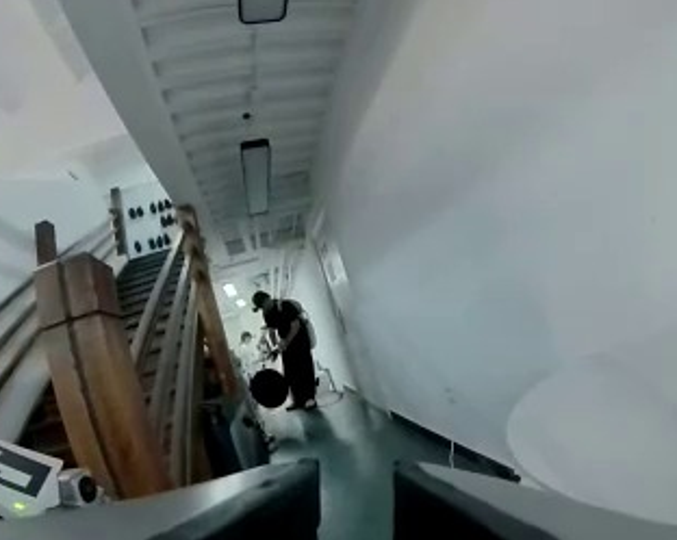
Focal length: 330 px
farther target (the point at 231,22, the point at 185,83): the point at 185,83
the point at 183,256 distance from viewpoint: 2.7m
the point at 259,458 camera range: 2.2m
farther from camera (the point at 450,165 vs the point at 315,226): the point at 315,226
the point at 450,165–the point at 183,256 distance: 2.3m
Distance (the point at 315,226, the point at 259,458): 2.5m
estimated 3D distance, the point at 231,22 to the point at 185,83: 0.5m
the point at 137,202 depth from viewpoint: 6.1m
